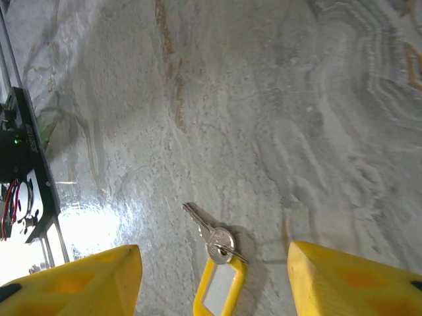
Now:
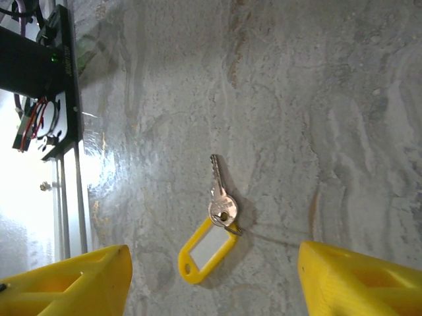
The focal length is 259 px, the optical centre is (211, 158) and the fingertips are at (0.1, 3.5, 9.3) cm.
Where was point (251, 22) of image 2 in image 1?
[184, 66]
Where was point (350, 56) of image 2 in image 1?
[277, 80]
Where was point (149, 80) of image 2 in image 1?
[108, 141]
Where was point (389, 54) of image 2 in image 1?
[310, 72]
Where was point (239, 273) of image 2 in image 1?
out of view
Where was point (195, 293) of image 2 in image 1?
out of view
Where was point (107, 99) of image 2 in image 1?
[75, 168]
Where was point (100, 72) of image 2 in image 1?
[63, 142]
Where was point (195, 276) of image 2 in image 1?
out of view
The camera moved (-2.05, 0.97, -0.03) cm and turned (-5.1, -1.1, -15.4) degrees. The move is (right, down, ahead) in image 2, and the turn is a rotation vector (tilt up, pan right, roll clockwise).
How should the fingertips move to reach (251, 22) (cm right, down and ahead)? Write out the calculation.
Match in image 1: (184, 66)
Lens distortion: small
Corrected for the turn = (184, 66) rotated by (5.1, 1.1, 15.4) degrees = (218, 36)
Disparity in x = 218 - 251 = -33 px
Pixels from centre = 218 - 211 = 7 px
Depth = (focal length * move right - pixels from centre * move ahead) / disparity = (259 * (-2.05) - 7 * (-0.03)) / (-33) = (-530.95 - (-0.21)) / (-33) = -530.74 / (-33) = 16.1 cm
Right of the camera = (x - centre x) * depth / focal length = (251 - 211) * 16.1 / 259 = 2.5 cm
Down from the camera = (y - centre y) * depth / focal length = (22 - 158) * 16.1 / 259 = -8.5 cm
Offset = (right, down, depth) - fingertips = (2.5, -8.5, 16.1) - (0.1, 3.5, 9.3) = (2.4, -12.0, 6.8) cm
Between the fingers? no
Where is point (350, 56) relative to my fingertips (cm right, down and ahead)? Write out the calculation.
Match in image 1: (277, 80)
Lens distortion: small
Corrected for the turn = (277, 80) rotated by (5.1, 1.1, 15.4) degrees = (306, 76)
Disparity in x = 306 - 350 = -44 px
Pixels from centre = 306 - 211 = 95 px
Depth = (focal length * move right - pixels from centre * move ahead) / disparity = (259 * (-2.05) - 95 * (-0.03)) / (-44) = (-530.95 - (-2.85)) / (-44) = -528.1 / (-44) = 12.0 cm
Right of the camera = (x - centre x) * depth / focal length = (350 - 211) * 12.0 / 259 = 6.4 cm
Down from the camera = (y - centre y) * depth / focal length = (56 - 158) * 12.0 / 259 = -4.7 cm
Offset = (right, down, depth) - fingertips = (6.4, -4.7, 12.0) - (0.1, 3.5, 9.3) = (6.3, -8.2, 2.7) cm
Between the fingers? no
